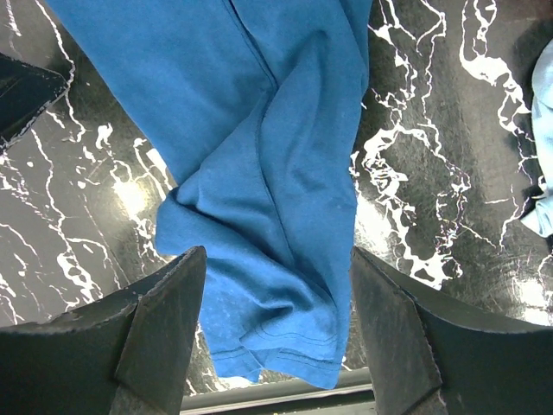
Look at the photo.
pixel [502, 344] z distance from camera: 4.8 cm.
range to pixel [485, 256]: 26.6 cm.
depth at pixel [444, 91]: 22.6 cm.
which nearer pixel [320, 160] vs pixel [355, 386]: Pixel [320, 160].
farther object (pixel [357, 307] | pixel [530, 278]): Pixel [530, 278].
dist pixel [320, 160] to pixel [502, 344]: 19.9 cm.
